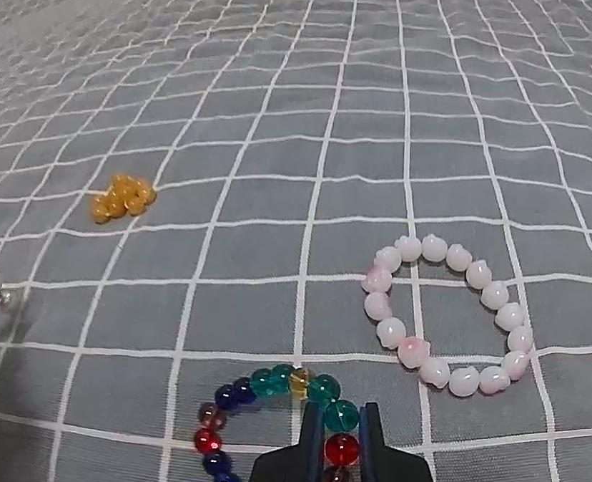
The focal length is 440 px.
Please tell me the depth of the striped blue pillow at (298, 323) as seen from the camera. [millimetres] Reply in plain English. This image doesn't seem to have a striped blue pillow in it.
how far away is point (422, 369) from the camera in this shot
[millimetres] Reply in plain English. From where the picture was taken, point (422, 369) is about 159 mm away.
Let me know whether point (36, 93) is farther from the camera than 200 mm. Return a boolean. True
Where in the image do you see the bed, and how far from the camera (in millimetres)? (405, 95), 309 mm
